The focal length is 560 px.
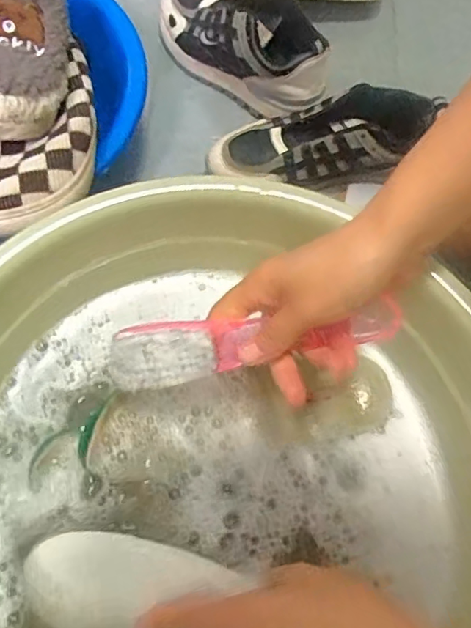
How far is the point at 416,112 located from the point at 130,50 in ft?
1.002

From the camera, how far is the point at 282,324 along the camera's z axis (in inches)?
13.44

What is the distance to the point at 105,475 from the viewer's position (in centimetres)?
39.4

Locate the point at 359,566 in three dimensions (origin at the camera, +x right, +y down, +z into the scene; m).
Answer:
(0.084, 0.170, 0.399)

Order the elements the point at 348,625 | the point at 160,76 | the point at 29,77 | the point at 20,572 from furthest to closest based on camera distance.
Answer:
1. the point at 160,76
2. the point at 29,77
3. the point at 20,572
4. the point at 348,625

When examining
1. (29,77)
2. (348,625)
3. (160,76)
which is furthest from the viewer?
(160,76)

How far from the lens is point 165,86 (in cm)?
62.9

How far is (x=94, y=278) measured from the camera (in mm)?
428

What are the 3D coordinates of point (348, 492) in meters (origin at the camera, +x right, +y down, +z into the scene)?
(0.080, 0.127, 0.416)

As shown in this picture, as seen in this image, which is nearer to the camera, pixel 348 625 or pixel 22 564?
pixel 348 625

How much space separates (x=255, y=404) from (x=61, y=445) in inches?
5.67

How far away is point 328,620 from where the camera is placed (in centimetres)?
32.9

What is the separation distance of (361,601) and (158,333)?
0.192 metres

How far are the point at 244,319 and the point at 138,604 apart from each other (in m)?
0.201

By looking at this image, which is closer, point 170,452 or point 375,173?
point 170,452

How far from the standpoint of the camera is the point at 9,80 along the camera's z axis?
0.400 meters

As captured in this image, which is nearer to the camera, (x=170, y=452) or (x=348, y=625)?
(x=348, y=625)

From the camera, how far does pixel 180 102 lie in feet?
2.046

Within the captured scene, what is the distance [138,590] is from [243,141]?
40.2 cm

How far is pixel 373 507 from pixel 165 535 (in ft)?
0.485

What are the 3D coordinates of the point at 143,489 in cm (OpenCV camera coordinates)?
(-6.4, 12.1, 39.6)

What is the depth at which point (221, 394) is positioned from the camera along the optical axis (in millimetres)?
430

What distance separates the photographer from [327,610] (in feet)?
1.083
